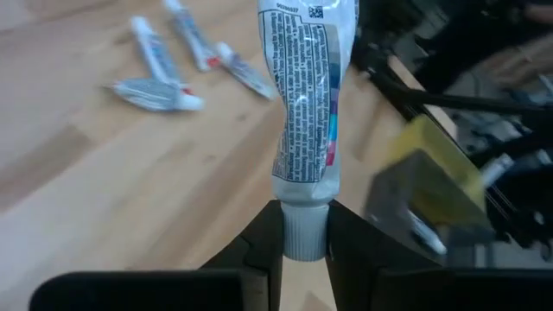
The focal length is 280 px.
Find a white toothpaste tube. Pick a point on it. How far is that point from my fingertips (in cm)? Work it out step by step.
Where the fingertips would meet: at (304, 207), depth ≈ 11.0 cm
White toothpaste tube: at (158, 59), depth ≈ 31.3 cm
Forward = object depth - fingertip depth = 31.3 - 11.0 = 20.3 cm
Right of the fingertips ≈ -14.5 cm
Down from the fingertips ≈ -13.1 cm
Distance = √(forward² + right² + down²) = √(20.3² + (-14.5)² + (-13.1)²) = 28.2 cm
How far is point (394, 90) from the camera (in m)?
0.59
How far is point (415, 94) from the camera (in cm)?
57.8
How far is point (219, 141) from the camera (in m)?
0.33
